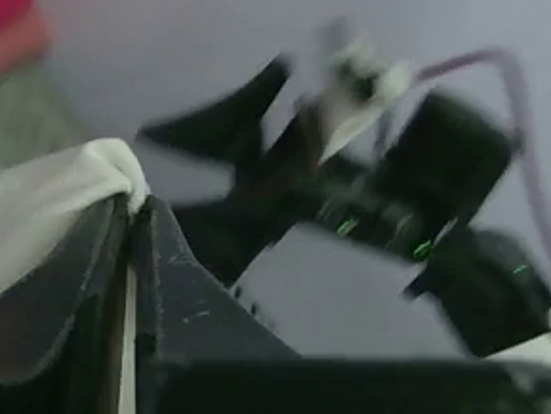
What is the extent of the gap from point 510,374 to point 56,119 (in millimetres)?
869

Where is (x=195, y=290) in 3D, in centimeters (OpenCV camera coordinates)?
(-1.0, 1.1, 9.6)

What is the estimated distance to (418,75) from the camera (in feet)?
2.45

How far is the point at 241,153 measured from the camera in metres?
0.55

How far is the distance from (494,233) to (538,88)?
25.7 centimetres

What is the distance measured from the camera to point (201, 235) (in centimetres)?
48.1

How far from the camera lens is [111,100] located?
836mm

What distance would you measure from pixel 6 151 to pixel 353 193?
0.43 metres

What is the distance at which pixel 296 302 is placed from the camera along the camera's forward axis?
0.91m

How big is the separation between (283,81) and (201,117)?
71mm

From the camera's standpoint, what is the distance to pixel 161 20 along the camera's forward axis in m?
0.78

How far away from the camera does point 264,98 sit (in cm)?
52.7

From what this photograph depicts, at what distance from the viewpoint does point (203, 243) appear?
48.0 centimetres

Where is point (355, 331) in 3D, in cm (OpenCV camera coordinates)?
(9.0, 14.2, 91.1)

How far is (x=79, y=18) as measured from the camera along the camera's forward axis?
31.44 inches

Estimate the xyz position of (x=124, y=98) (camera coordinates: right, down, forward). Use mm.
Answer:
(-171, -123, 832)

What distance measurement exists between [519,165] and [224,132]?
1.161 ft
